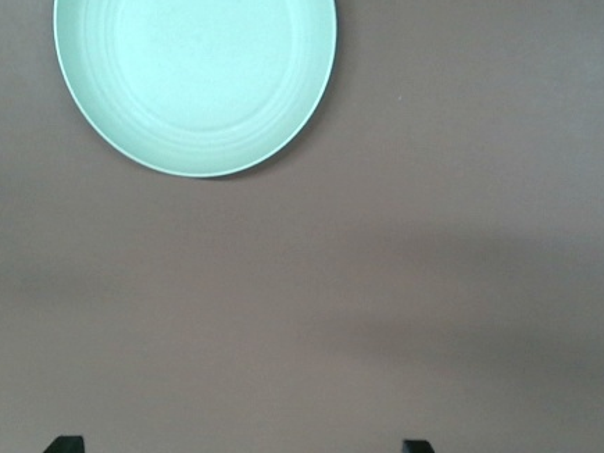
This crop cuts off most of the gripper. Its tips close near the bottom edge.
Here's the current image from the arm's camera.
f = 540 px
Operator: Is the plate at [195, 24] positioned to the left or right of the gripper in this frame?
A: left B: right
Robot: A: left
Operator: Please report the distance between the lens and the plate at [195, 24].
A: 0.445 metres B: 0.790 metres C: 1.403 metres
Robot: A: 0.445 metres
